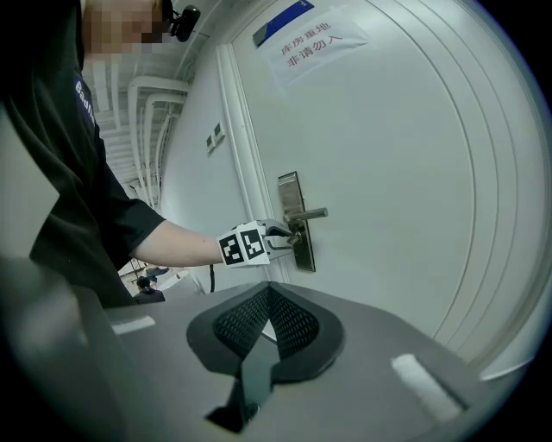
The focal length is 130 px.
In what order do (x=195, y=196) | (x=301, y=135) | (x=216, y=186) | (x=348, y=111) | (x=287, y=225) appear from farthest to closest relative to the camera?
(x=195, y=196) → (x=216, y=186) → (x=287, y=225) → (x=301, y=135) → (x=348, y=111)

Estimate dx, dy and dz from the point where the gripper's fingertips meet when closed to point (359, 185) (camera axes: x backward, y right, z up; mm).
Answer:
(-172, 210, 135)

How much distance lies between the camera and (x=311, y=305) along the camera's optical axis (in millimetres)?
69

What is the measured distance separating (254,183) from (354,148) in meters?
0.349

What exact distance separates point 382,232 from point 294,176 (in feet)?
0.931

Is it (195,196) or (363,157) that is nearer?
(363,157)

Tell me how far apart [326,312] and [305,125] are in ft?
1.341

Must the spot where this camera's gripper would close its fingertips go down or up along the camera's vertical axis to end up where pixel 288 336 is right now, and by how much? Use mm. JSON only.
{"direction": "down", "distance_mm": 28}

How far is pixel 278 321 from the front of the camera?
3.23 inches

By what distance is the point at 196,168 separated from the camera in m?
0.845

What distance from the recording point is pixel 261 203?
488mm

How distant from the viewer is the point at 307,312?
0.205 ft

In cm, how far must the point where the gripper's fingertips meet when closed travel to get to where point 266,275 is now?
50.3

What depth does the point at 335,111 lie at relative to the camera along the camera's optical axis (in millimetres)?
256

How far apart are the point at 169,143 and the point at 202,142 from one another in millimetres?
1298

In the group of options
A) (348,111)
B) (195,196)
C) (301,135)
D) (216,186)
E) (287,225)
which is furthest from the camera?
(195,196)

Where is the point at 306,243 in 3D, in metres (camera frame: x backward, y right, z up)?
(-0.409, 0.101, -0.078)

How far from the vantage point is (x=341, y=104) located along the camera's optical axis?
23.8cm

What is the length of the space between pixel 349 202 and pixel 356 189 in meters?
0.037

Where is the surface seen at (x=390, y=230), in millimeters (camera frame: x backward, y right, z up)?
(-251, 274, -27)

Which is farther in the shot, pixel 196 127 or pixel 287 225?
pixel 196 127

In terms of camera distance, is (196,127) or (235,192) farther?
(196,127)

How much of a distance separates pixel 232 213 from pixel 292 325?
63.1 cm

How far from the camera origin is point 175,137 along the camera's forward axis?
1124 mm

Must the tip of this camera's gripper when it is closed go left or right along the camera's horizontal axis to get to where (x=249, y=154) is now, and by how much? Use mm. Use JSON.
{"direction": "left", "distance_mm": 90}

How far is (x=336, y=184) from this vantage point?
0.313m

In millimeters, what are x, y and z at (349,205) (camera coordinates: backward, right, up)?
(-306, 190, 33)
